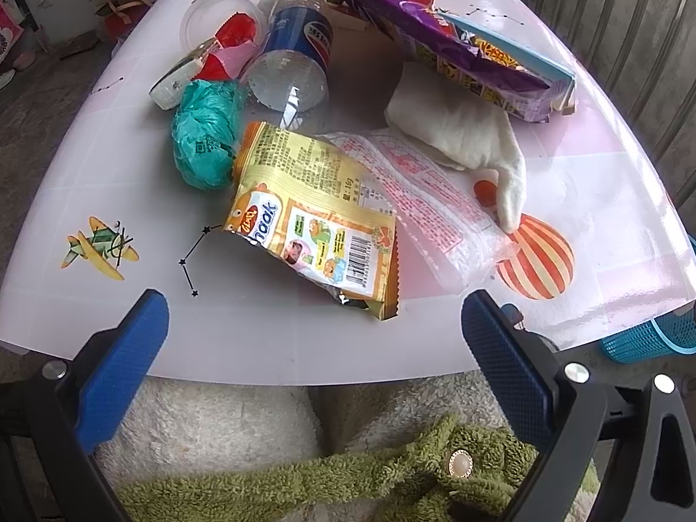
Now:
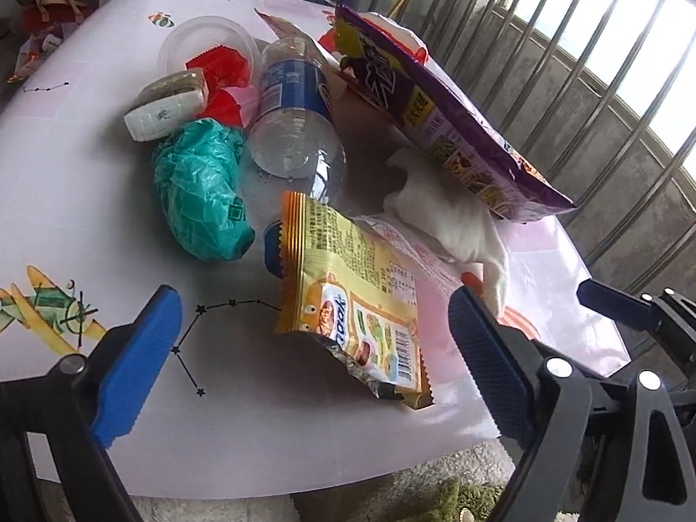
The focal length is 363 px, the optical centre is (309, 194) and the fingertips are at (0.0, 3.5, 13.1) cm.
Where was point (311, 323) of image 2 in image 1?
[235, 224]
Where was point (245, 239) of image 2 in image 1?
[224, 166]
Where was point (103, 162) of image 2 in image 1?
[146, 131]
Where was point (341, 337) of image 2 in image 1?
[262, 236]
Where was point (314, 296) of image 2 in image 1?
[242, 202]
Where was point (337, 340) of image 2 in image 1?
[257, 238]
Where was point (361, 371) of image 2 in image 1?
[298, 271]
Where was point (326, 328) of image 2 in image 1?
[247, 227]
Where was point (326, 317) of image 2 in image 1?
[249, 218]
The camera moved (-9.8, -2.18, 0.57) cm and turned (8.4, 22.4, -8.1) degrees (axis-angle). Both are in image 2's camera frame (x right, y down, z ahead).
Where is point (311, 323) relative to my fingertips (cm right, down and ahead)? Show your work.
Match in image 1: (235, 224)
Lens distortion: small
Corrected for the turn = (235, 224) rotated by (-8.4, -22.4, 8.1) degrees = (52, 265)
Parallax in x = 52 - 311 = -259 px
Pixels from centre = 52 - 309 = -257 px
Depth = (focal length * move right - pixels from centre * move ahead) / parallax = (363 * (-9.8) - (-257) * 0.57) / (-259) = (-3557.4 - (-146.49)) / (-259) = -3410.91 / (-259) = 13.2 cm
Right of the camera: about 0.1 cm
Down from the camera: about 4.9 cm
From the fingertips = (right, down, depth) - fingertips = (0.1, 4.9, 13.2) - (0.0, 3.5, 13.1) = (0.1, 1.4, 0.1) cm
Would the fingertips close on that exact spot? maybe
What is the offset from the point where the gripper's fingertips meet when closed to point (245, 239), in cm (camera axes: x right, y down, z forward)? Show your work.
Match in image 1: (224, 166)
Lens distortion: small
Corrected for the turn = (224, 166) rotated by (-8.4, -22.4, 8.1) degrees = (52, 194)
Parallax in x = 52 - 245 = -193 px
Pixels from centre = 52 - 309 = -257 px
Depth = (focal length * move right - pixels from centre * move ahead) / parallax = (363 * (-9.8) - (-257) * 0.57) / (-193) = (-3557.4 - (-146.49)) / (-193) = -3410.91 / (-193) = 17.7 cm
Right of the camera = (x - centre x) * depth / focal length = (245 - 309) * 17.7 / 363 = -3.1 cm
Down from the camera = (y - centre y) * depth / focal length = (239 - 194) * 17.7 / 363 = 2.2 cm
From the fingertips = (right, down, depth) - fingertips = (-3.1, 2.2, 17.7) - (0.0, 3.5, 13.1) = (-3.1, -1.3, 4.6) cm
Would the fingertips close on that exact spot? no
